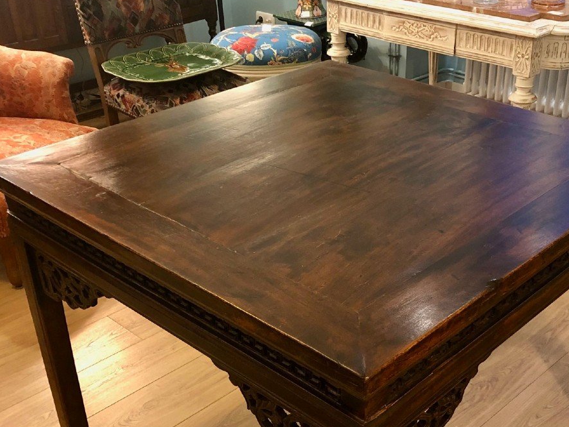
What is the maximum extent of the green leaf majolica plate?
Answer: About 0.43 m.
